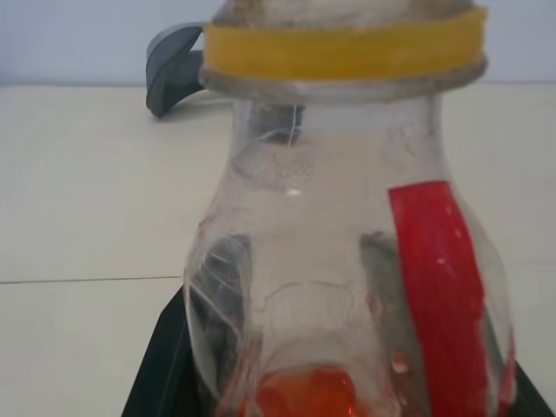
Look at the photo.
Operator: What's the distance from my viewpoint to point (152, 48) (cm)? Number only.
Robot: 36.0
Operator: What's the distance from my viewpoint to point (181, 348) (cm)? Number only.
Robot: 6.6
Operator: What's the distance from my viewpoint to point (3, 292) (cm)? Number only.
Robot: 19.0
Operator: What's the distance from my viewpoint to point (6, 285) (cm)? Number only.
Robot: 19.4
